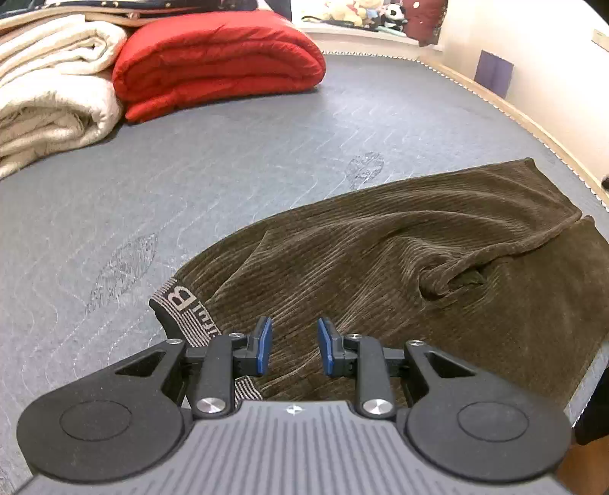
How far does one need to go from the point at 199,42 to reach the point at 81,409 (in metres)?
0.775

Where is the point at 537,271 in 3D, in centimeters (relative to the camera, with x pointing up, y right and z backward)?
(-1.8, 39.8, -33.9)

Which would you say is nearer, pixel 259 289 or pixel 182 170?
pixel 259 289

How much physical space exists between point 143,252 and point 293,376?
0.959ft

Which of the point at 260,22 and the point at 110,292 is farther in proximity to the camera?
the point at 260,22

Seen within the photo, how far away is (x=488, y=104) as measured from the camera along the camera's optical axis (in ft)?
3.159

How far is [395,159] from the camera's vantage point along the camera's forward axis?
553 millimetres

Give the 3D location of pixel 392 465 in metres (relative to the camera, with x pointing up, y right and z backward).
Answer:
(-0.041, 0.019, -0.043)

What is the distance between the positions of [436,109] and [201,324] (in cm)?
97.1

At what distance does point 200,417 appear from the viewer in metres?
0.059

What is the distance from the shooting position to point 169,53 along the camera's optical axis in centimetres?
52.8

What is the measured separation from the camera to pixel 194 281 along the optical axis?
31.6cm

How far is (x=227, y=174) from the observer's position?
0.502m

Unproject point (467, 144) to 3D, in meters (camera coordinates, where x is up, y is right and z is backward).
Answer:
(0.325, 0.484, -0.641)

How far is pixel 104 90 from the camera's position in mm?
541

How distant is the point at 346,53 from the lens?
1.172 meters

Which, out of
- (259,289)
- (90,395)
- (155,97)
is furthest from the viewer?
(155,97)

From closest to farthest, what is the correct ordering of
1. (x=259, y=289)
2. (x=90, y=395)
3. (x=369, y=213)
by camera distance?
(x=90, y=395), (x=259, y=289), (x=369, y=213)

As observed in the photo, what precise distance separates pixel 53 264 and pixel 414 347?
1.779ft

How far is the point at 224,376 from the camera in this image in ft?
0.254

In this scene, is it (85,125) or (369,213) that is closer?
(369,213)

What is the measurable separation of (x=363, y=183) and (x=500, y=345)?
35.5 cm

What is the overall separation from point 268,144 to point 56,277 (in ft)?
1.612
